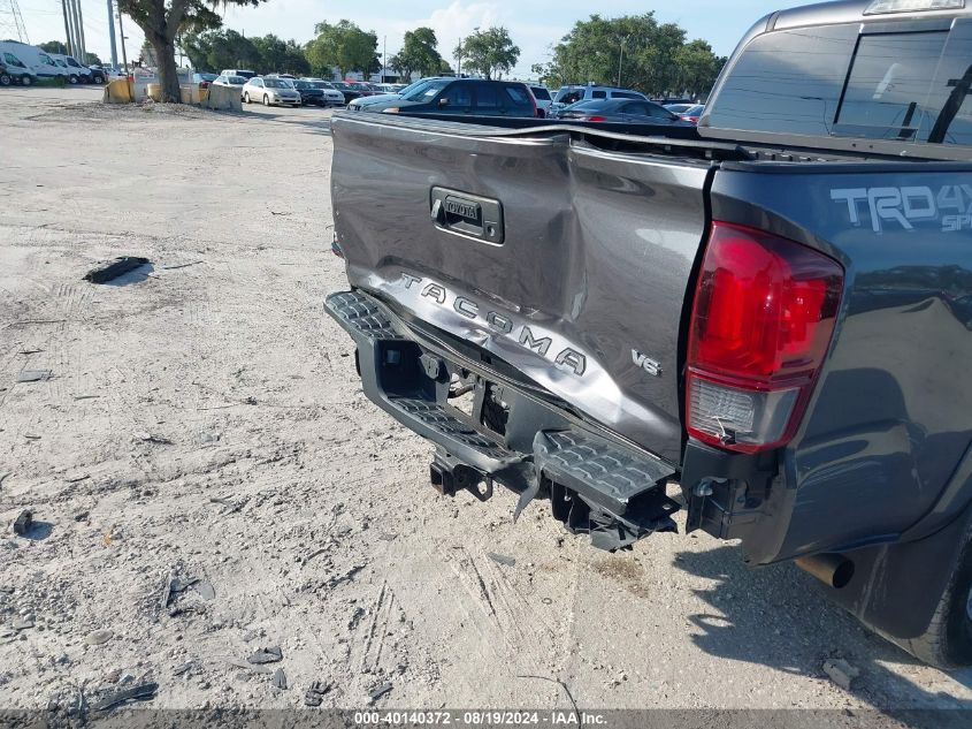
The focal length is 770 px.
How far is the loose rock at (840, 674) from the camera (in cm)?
287.5
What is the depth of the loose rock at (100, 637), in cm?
286.5
